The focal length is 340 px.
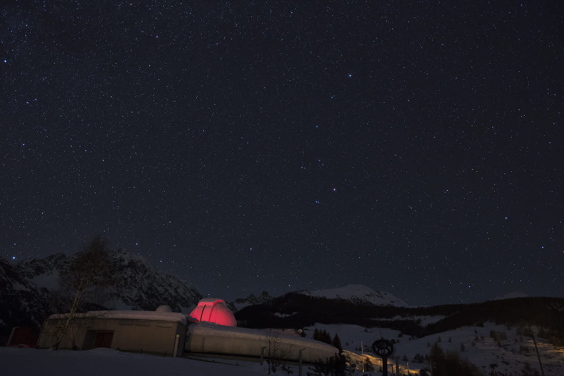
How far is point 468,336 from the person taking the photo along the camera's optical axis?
6694 centimetres

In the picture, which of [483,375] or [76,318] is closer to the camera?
[76,318]

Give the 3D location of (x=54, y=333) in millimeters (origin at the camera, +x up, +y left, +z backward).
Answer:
(-10064, 15754, -23531)

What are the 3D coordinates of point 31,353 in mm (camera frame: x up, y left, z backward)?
(-7525, 11421, -15492)

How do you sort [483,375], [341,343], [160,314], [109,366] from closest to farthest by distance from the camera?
[109,366] < [160,314] < [483,375] < [341,343]

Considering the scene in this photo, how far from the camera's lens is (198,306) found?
34188 millimetres

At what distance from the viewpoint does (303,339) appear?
93.2 feet

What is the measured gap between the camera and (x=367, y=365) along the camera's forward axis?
155ft

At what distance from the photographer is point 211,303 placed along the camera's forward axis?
34.4m

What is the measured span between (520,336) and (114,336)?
6624cm

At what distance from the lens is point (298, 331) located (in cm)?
4406

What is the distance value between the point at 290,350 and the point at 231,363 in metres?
5.39

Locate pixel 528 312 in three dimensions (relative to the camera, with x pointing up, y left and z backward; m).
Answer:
(-25.93, -51.41, -70.94)

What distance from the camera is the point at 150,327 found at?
23.8 meters

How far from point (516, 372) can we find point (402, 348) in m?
31.2

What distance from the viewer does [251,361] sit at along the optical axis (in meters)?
24.9

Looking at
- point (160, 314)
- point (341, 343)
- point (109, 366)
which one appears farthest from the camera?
point (341, 343)

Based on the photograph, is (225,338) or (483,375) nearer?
(225,338)

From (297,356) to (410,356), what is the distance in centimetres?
4679

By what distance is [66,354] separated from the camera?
15.1 meters

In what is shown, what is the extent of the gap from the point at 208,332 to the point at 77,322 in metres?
10.0

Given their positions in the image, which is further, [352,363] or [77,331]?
[352,363]

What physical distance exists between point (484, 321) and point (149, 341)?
7866cm
